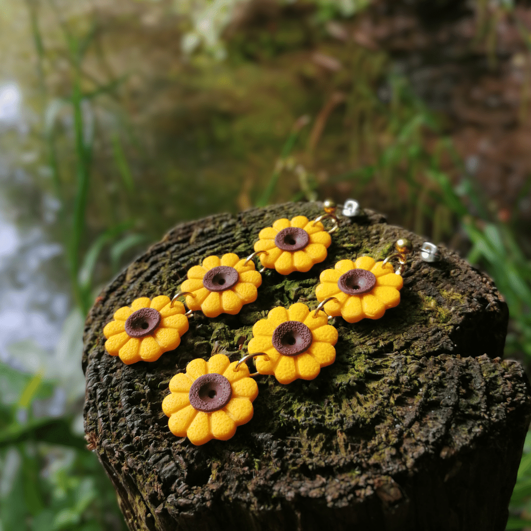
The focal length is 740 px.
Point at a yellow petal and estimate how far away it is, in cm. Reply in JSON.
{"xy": [199, 429], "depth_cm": 13.0}
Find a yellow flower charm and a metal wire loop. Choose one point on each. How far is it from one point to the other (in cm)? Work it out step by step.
Yellow flower charm: pixel (210, 399), depth ~ 13.6 cm
Metal wire loop: pixel (249, 358), depth ~ 14.0 cm
Difference across the image ~ 1.0 cm
Depth difference = 14.0 - 13.6 = 0.4 cm
Total distance = sqrt(difference across the image**2 + depth difference**2) = sqrt(1.0**2 + 0.4**2) = 1.1 cm
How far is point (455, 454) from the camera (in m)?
0.124
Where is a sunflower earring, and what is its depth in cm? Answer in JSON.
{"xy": [145, 329], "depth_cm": 14.6}
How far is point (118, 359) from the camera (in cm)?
14.6
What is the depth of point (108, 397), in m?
0.140
